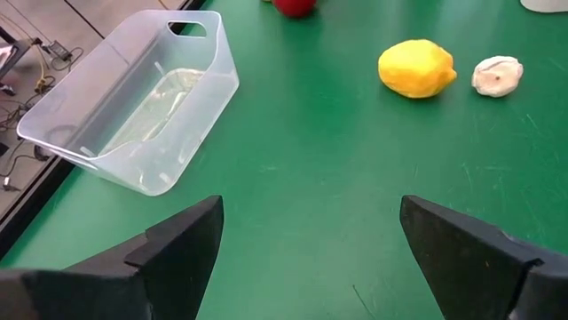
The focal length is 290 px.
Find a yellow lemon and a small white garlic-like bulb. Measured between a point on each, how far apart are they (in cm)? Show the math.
Yellow lemon: at (417, 72), depth ≈ 25.5 cm
Small white garlic-like bulb: at (498, 72), depth ≈ 25.0 cm
Gap across the image ≈ 6.9 cm
Depth gap = 25.5 − 25.0 = 0.5 cm
Straight-line distance = √(gap across the image² + depth gap²) = √(6.9² + 0.5²) = 6.9 cm
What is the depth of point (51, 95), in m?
0.287
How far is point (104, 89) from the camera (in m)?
0.334
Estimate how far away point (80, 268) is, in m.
0.058
